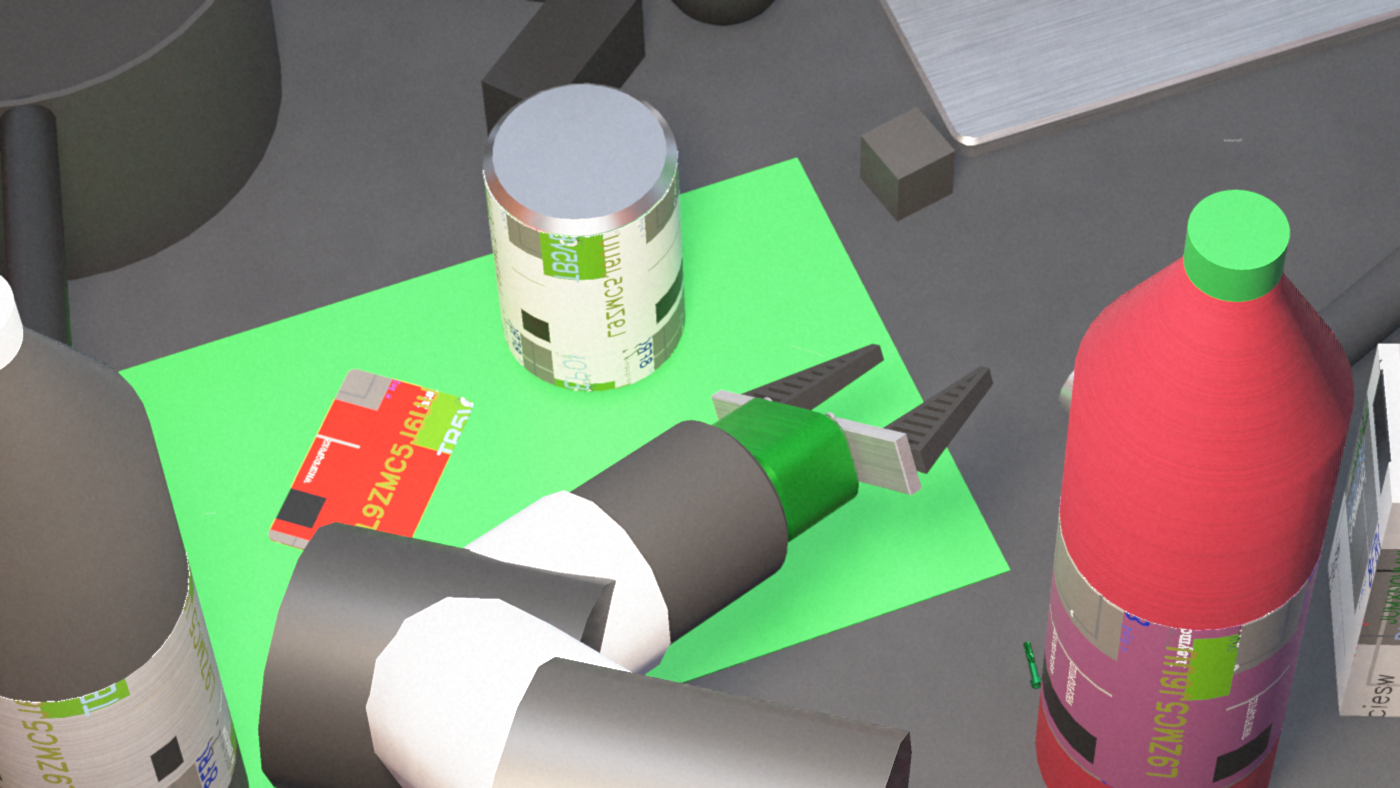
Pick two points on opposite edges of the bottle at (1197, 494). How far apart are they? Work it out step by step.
Real size ≈ 8.6 cm
Opposite edges: (1063, 480), (1330, 509)
Apparent size = √((1330 − 1063)² + (509 − 480)²) = 269 px
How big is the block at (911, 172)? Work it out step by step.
Real size ≈ 3.8 cm
Opposite edges: (886, 122), (928, 205)
Apparent size = √((928 − 886)² + (205 − 122)²) = 93 px
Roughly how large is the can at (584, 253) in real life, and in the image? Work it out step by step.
Real size ≈ 12.6 cm
Opposite edges: (576, 84), (592, 392)
Apparent size = √((592 − 576)² + (392 − 84)²) = 308 px
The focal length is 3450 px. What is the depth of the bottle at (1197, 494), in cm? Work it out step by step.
Distance from the camera = focal length × real size ÷ apparent size = 3450 × 8.6 ÷ 269 = 110.3 cm
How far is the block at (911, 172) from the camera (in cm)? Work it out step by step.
Distance from the camera = focal length × real size ÷ apparent size = 3450 × 3.8 ÷ 93 = 141.0 cm
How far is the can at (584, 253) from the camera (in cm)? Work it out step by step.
Distance from the camera = focal length × real size ÷ apparent size = 3450 × 12.6 ÷ 308 = 141.1 cm
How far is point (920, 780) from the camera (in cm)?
127.3
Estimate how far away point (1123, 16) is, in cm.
147.0
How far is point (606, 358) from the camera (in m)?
1.35
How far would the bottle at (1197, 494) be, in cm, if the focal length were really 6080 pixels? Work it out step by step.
Distance from the camera = focal length × real size ÷ apparent size = 6080 × 8.6 ÷ 269 = 194.4 cm
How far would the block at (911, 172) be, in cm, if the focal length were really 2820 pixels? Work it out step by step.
Distance from the camera = focal length × real size ÷ apparent size = 2820 × 3.8 ÷ 93 = 115.2 cm
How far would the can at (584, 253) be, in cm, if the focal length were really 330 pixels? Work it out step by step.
Distance from the camera = focal length × real size ÷ apparent size = 330 × 12.6 ÷ 308 = 13.5 cm
